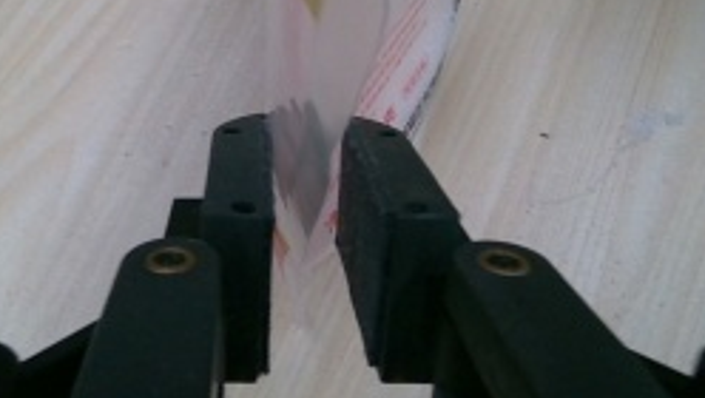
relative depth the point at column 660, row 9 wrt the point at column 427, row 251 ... 15 cm
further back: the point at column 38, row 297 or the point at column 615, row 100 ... the point at column 615, row 100
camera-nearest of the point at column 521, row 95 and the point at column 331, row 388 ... the point at column 331, row 388
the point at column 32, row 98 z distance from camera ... 20 cm
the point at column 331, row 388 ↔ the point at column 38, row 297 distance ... 9 cm
